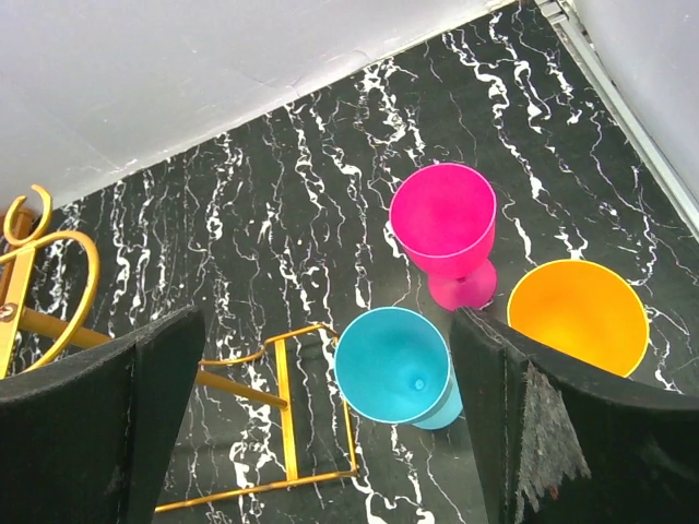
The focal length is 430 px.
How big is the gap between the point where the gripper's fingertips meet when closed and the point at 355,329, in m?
0.183

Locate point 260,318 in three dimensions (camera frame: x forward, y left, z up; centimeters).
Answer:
(54.8, 11.5, -6.6)

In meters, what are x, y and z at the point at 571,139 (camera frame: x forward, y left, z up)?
(0.499, -0.259, 0.149)

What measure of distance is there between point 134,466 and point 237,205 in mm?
567

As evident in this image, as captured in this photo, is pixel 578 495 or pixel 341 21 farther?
pixel 341 21

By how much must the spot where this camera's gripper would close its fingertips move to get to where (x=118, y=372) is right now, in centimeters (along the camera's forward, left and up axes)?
(-5.8, 4.1, -0.6)

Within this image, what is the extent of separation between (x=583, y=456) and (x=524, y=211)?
1.488 feet

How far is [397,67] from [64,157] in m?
0.571

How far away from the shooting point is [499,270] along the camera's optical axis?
0.469 meters

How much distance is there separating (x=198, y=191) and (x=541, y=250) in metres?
0.505

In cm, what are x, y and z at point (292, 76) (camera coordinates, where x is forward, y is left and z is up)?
(67.0, 9.1, 29.6)

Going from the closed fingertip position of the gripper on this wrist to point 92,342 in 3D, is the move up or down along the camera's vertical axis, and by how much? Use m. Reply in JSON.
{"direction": "down", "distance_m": 0.026}

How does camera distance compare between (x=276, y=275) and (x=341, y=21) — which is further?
(x=341, y=21)

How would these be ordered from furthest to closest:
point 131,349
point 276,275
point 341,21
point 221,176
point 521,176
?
point 221,176 > point 341,21 > point 276,275 > point 521,176 > point 131,349

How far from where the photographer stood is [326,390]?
19.01 inches

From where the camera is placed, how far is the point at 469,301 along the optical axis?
0.462 m

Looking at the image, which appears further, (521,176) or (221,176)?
(221,176)

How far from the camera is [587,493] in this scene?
7.2cm

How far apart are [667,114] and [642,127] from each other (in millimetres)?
29

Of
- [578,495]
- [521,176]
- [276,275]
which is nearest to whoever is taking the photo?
[578,495]

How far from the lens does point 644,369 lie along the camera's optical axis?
15.34 inches

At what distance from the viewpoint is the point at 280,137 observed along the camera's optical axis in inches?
26.07

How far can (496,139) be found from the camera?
0.532 m

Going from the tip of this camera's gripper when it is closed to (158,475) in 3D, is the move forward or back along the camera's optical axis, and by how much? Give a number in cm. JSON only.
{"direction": "back", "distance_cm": 3.7}

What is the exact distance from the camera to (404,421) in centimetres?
28.1

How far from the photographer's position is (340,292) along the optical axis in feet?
1.720

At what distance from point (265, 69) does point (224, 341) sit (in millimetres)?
411
